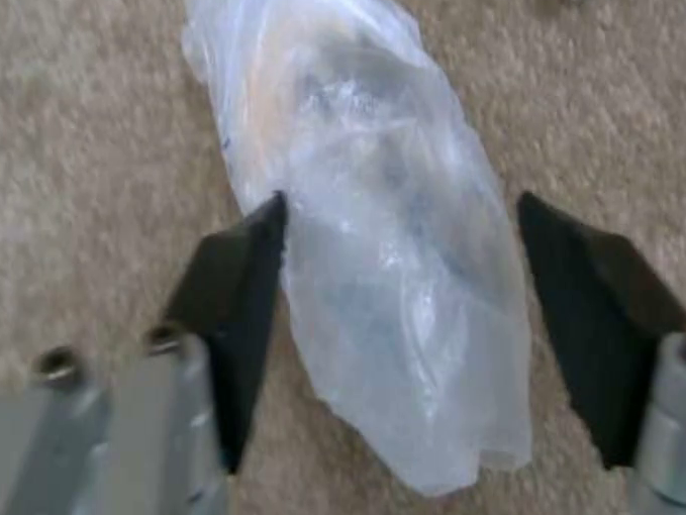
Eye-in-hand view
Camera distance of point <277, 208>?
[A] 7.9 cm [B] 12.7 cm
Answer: [B]
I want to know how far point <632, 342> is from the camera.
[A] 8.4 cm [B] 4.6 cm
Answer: [A]
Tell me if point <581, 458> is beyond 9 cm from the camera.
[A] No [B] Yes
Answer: [B]
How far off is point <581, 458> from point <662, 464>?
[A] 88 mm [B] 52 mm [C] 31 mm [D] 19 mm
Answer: [A]
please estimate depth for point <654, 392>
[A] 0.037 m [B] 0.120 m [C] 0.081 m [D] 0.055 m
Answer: [C]
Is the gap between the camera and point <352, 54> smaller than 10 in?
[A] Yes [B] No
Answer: [A]
